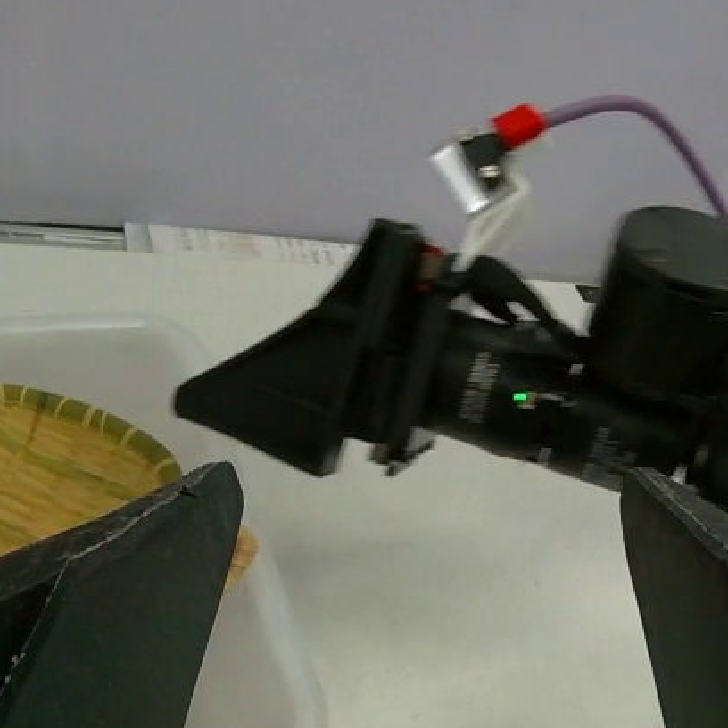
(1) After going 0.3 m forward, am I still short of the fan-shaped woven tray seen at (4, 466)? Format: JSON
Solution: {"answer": false}
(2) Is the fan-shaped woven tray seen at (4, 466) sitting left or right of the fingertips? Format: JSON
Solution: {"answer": "left"}
